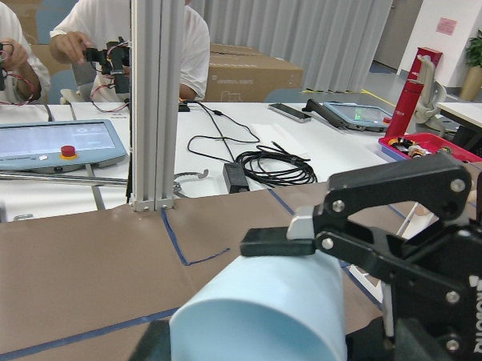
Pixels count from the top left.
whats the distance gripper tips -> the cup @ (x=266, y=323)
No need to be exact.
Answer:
1 centimeter
